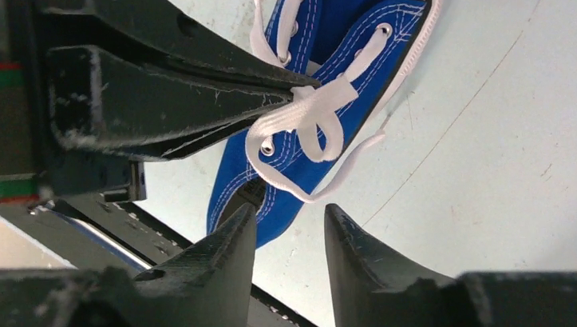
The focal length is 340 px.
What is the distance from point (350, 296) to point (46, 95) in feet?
0.27

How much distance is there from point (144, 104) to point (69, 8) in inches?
1.04

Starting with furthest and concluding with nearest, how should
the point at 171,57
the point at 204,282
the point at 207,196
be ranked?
the point at 207,196, the point at 171,57, the point at 204,282

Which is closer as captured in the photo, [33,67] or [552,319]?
[552,319]

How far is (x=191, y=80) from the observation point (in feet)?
0.37

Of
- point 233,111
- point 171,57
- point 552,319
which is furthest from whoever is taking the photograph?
point 233,111

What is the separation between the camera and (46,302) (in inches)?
1.30

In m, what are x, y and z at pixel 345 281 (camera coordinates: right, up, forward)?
(0.015, -0.032, 0.091)

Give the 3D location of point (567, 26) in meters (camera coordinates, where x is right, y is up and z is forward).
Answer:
(0.156, 0.076, 0.190)

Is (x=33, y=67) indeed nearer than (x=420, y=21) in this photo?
Yes

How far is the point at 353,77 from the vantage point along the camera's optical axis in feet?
0.61

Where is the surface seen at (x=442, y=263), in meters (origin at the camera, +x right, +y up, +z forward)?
(0.122, -0.079, 0.267)

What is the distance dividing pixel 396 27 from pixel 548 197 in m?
0.16

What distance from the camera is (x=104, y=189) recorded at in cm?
10.2

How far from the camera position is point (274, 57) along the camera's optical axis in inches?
7.38

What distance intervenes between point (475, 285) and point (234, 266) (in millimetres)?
73

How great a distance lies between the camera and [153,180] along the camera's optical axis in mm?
314

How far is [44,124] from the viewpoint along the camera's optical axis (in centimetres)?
7.2

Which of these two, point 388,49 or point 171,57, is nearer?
point 171,57

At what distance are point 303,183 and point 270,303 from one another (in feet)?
0.56

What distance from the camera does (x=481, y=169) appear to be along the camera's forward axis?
232 mm

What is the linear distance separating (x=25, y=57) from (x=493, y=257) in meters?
0.29

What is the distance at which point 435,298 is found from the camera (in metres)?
0.04
